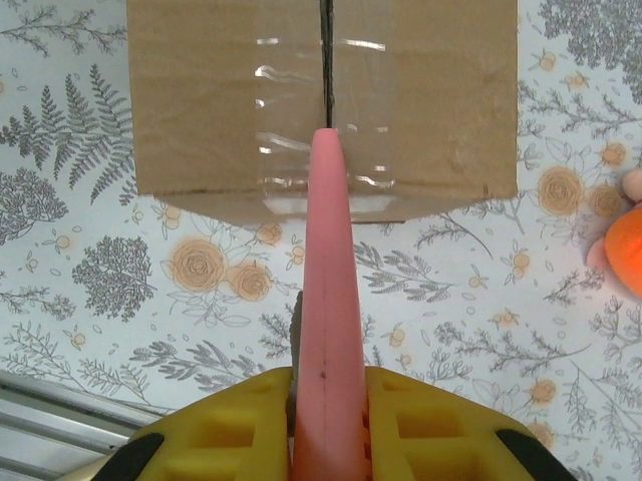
Checking the surface at [213, 412] against the surface at [38, 180], the farther from the camera turns out to be the surface at [38, 180].
Checking the surface at [56, 84] against the surface at [350, 278], the one with less depth is the surface at [350, 278].
The depth of the surface at [426, 336] is 31 cm.
The surface at [423, 222] sits 31 cm from the camera.
The camera is separated from the surface at [621, 440] by 32 cm.
